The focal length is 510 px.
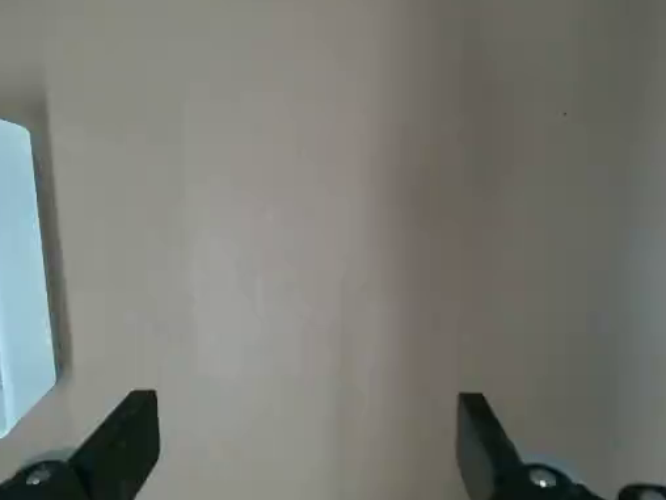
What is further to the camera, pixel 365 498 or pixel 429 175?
pixel 365 498

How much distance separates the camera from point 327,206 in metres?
0.575

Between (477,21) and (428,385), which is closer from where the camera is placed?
(477,21)

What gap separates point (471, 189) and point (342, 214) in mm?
148

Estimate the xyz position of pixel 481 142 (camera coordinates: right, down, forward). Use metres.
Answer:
(0.167, -0.121, 0.565)

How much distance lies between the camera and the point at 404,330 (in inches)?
23.42

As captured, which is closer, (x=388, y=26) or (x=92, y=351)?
(x=388, y=26)

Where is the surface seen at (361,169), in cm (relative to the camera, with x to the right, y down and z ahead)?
(3.2, -9.0, 57.0)

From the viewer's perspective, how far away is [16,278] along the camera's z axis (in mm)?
525

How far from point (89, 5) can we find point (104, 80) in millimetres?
81

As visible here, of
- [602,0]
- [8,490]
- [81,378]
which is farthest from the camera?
[81,378]

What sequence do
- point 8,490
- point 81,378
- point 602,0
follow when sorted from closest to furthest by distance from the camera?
point 8,490
point 602,0
point 81,378

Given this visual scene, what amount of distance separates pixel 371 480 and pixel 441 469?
0.085 m

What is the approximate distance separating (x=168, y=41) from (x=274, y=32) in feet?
0.384

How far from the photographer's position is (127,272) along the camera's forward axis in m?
0.586

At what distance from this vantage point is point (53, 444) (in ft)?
2.016

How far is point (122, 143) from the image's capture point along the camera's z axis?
0.566 m

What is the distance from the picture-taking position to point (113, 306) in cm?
59.1

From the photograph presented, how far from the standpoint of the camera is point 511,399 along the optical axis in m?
0.606

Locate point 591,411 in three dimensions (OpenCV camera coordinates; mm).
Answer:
(310, 193, 607)

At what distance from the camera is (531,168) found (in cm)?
56.9

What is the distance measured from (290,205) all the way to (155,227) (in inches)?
6.13

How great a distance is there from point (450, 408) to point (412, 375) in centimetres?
6.2
